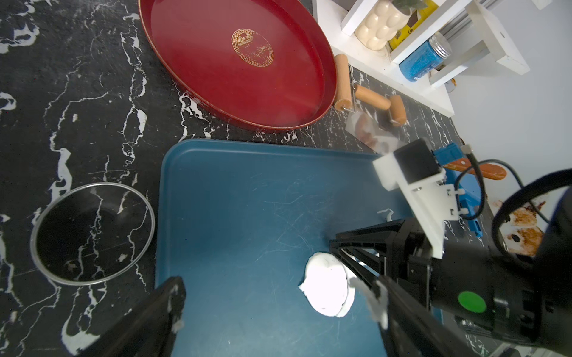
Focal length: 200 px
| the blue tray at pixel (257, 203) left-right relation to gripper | left |
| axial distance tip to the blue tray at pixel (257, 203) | 13.5 centimetres |
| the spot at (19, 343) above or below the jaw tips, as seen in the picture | below |
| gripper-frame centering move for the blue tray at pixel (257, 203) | left 2.7 centimetres; down 4.9 centimetres |
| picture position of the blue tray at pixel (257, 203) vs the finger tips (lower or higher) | higher |
